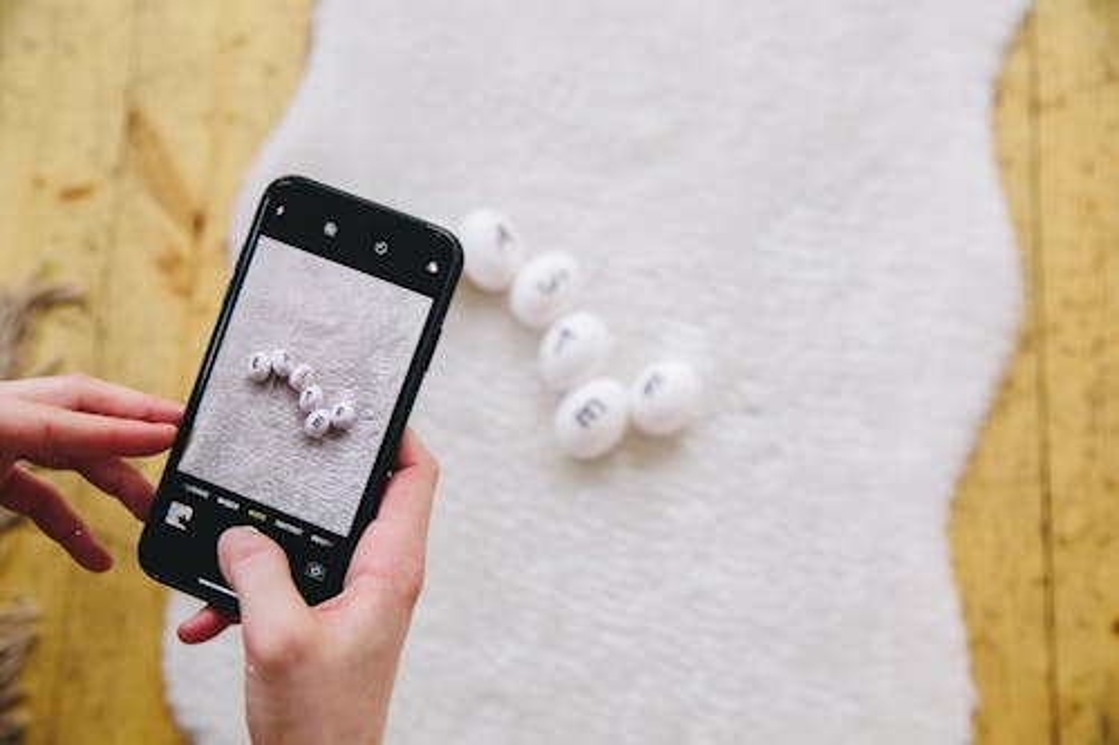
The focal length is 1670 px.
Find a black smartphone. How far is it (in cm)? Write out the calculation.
Position in the image: (301, 388)
Endpoints: (211, 602), (381, 209)
Size in the image = √((381 − 211)² + (602 − 209)²) = 428 px
Physical size ≈ 14.2 cm
Depth = focal length × physical size ÷ size in the image = 1670 × 14.2 ÷ 428 = 55.4 cm
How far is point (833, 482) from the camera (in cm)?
71.0
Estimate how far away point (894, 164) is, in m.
0.729
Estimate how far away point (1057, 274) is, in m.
0.727
